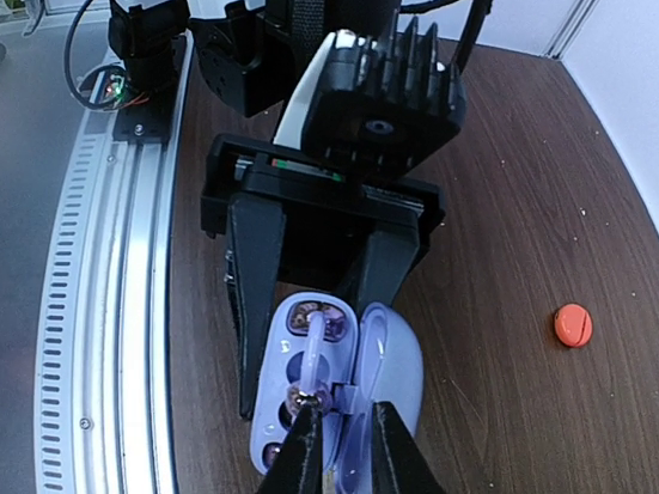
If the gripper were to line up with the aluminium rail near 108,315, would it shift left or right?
left

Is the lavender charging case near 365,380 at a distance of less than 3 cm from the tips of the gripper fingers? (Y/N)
Y

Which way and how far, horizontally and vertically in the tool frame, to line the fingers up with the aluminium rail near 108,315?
21.3 cm to the left; 13.2 cm down

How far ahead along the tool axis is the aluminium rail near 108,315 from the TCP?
18.7 cm

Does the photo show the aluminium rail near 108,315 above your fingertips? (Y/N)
Y

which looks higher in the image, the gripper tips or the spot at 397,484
the gripper tips

